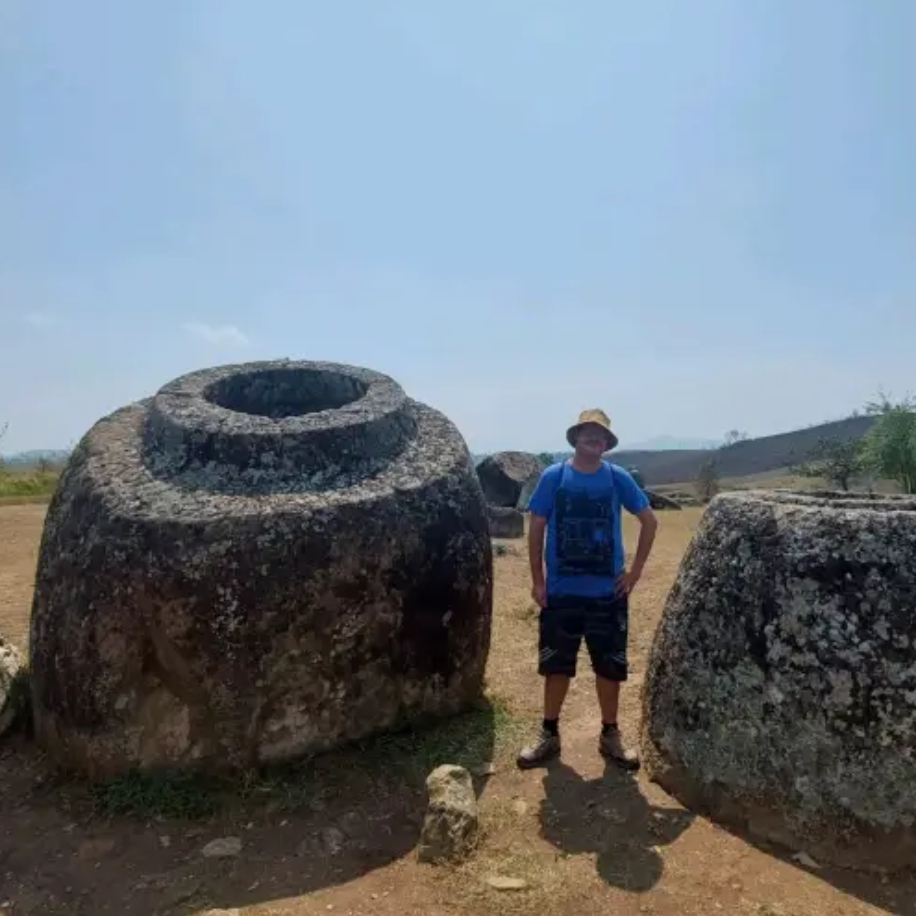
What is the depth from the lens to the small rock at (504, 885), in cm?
358.0
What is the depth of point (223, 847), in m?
3.934
